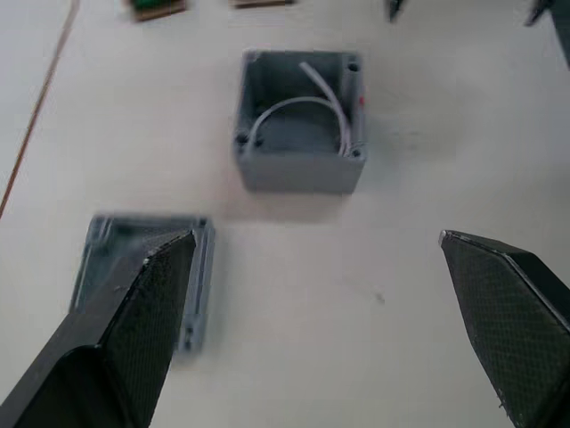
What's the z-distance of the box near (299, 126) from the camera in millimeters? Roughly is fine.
233
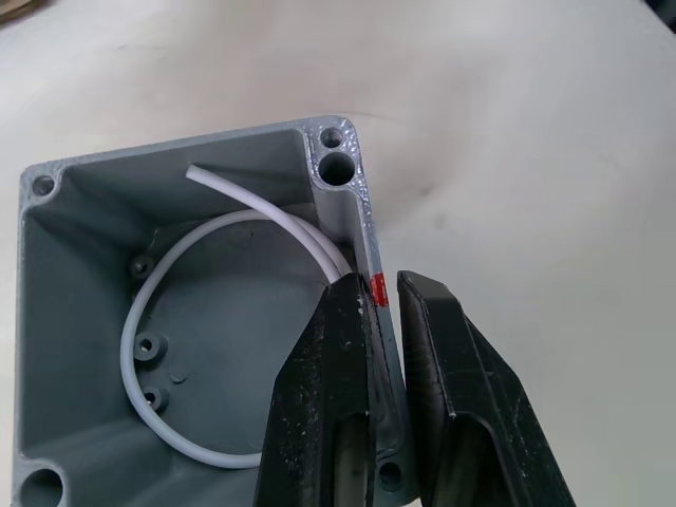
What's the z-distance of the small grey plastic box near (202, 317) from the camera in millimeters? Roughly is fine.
114
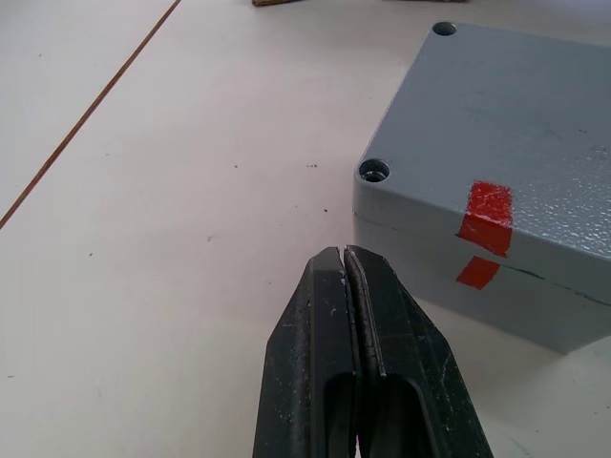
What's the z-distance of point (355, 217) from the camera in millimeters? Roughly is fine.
107
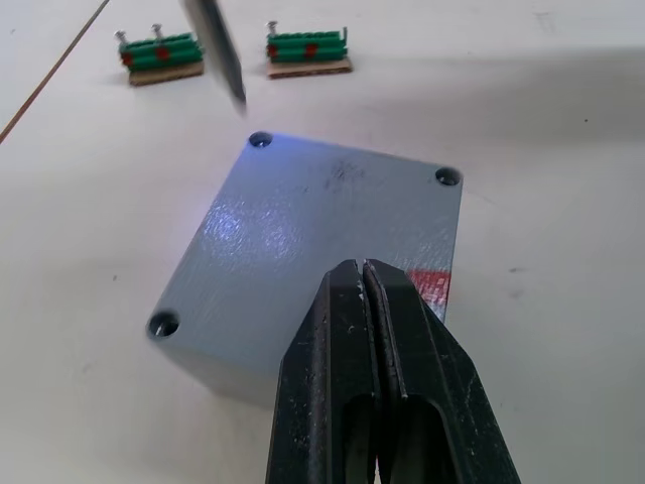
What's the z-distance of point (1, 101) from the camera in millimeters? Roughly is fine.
234
